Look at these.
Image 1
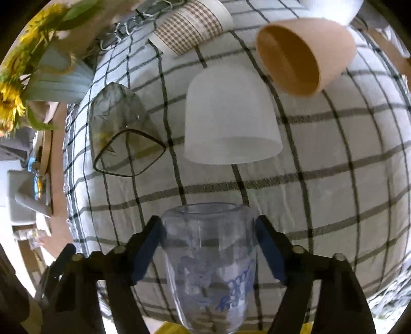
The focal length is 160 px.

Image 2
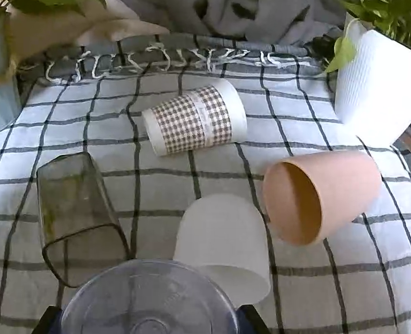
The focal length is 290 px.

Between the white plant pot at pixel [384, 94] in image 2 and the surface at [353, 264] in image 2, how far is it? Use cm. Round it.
Around 21 centimeters.
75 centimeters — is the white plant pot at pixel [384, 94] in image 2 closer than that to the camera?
Yes.
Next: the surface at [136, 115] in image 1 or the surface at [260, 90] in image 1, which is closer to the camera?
The surface at [260, 90] in image 1.
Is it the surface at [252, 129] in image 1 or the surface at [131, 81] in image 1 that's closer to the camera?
The surface at [252, 129] in image 1.
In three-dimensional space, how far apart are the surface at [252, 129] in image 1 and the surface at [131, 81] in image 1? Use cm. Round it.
Around 22 centimeters.
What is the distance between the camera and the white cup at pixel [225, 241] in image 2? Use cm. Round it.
Around 18 centimeters.
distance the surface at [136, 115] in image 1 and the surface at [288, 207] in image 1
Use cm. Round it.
Around 16 centimeters.
